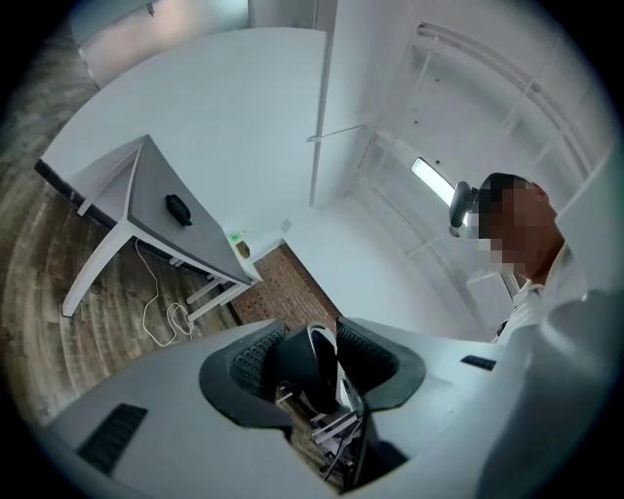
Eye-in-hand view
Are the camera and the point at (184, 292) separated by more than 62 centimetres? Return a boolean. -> true
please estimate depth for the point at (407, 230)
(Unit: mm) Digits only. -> 1987
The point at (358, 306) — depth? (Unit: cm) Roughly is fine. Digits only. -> 190
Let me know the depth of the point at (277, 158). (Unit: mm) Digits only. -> 1168
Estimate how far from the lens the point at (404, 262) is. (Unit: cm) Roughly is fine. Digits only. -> 213
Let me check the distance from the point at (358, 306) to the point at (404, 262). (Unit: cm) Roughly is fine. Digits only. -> 105
